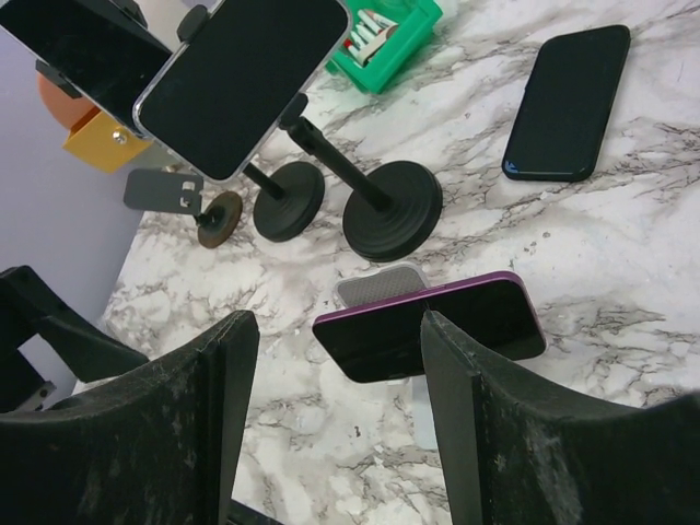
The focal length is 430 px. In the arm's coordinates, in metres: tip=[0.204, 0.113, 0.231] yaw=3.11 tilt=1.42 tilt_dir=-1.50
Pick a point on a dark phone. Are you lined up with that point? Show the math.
Dark phone: at (85, 38)
Spot straight below the gripper: (522, 415)
Offset right in the picture ≈ -0.190 m
Offset up in the picture ≈ 0.252 m
Picture right, in the arm's axes = (cos(yaw), sin(yaw)) = (cos(3.11), sin(3.11)) = (-1.000, 0.032)
Picture up, in the arm's axes = (-sin(yaw), cos(yaw)) = (-0.032, -1.000)
Move = offset right × picture right + offset up × picture up = -0.190 × (-1.000, 0.032) + 0.252 × (-0.032, -1.000) = (0.182, -0.258) m
Target = tip + move = (0.204, 0.113) + (0.182, -0.258) = (0.386, -0.145) m
Distance to move = √(0.182² + (-0.258)²) = 0.316 m
Lined up (within 0.02 m)? 0.316 ≥ 0.02, so no
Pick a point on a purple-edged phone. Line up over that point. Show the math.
Purple-edged phone: at (373, 339)
Spot straight below the gripper: (522, 415)
Offset right in the picture ≈ -0.066 m
Offset up in the picture ≈ 0.045 m
Picture right, in the arm's axes = (cos(yaw), sin(yaw)) = (cos(3.11), sin(3.11)) = (-1.000, 0.032)
Picture up, in the arm's axes = (-sin(yaw), cos(yaw)) = (-0.032, -1.000)
Move = offset right × picture right + offset up × picture up = -0.066 × (-1.000, 0.032) + 0.045 × (-0.032, -1.000) = (0.065, -0.047) m
Target = tip + move = (0.204, 0.113) + (0.065, -0.047) = (0.269, 0.066) m
Distance to move = √(0.065² + (-0.047)²) = 0.080 m
Lined up before moving (within 0.02 m)? 0.080 ≥ 0.02, so no
